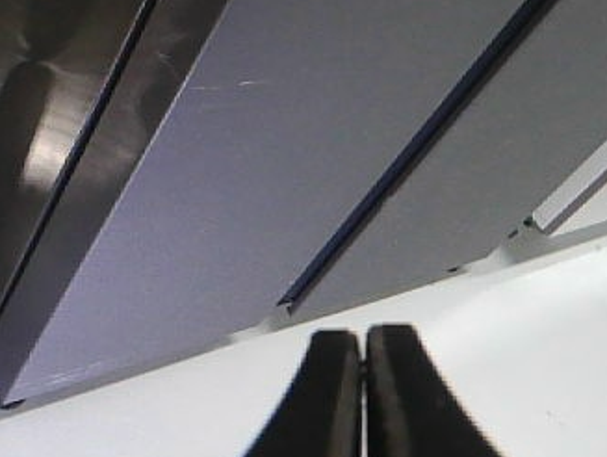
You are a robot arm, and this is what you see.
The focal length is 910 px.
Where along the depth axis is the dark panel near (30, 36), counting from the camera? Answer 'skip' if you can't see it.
0.79 m

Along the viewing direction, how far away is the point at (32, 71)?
0.80 m

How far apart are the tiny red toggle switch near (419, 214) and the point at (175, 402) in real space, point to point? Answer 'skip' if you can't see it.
skip

